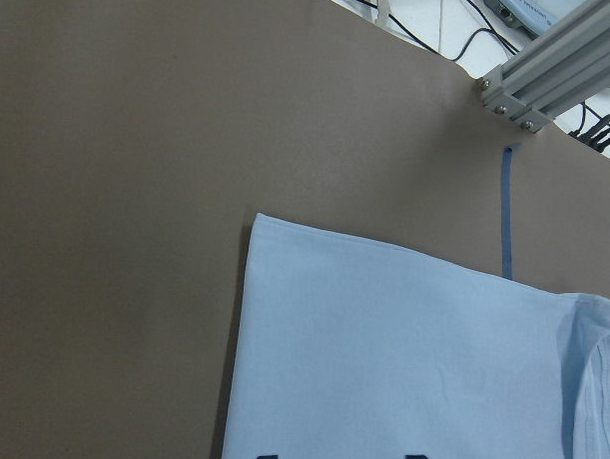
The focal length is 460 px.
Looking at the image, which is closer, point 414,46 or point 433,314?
point 433,314

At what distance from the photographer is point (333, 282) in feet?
0.932

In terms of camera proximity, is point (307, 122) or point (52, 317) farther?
point (307, 122)

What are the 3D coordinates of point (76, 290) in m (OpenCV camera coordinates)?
(-0.109, 0.029, 0.222)

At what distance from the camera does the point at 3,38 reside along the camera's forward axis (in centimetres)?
24.4

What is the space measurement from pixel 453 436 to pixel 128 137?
0.863 feet

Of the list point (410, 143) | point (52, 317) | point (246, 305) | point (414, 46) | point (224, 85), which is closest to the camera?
point (52, 317)

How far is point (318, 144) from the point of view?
0.315 meters

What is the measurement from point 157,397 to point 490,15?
2.252 ft

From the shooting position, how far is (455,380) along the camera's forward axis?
0.990 ft

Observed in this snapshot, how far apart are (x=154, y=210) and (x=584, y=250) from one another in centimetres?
36.7

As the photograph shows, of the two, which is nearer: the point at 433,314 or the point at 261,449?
the point at 261,449

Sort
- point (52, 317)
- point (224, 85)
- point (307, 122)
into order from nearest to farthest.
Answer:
point (52, 317), point (224, 85), point (307, 122)

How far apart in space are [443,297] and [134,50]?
0.828 feet

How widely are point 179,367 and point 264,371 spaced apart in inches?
1.75

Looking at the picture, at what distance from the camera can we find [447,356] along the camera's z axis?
305 millimetres

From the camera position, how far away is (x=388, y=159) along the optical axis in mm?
339

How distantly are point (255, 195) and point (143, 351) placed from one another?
0.108 meters

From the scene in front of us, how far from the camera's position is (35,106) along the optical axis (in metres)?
0.241

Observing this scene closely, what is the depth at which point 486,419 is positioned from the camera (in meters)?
0.302

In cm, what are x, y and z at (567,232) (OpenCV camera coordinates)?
(23.2, 0.3, 40.7)

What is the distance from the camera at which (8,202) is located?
221 millimetres

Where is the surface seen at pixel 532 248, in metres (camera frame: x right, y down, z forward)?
(0.187, 0.016, 0.379)
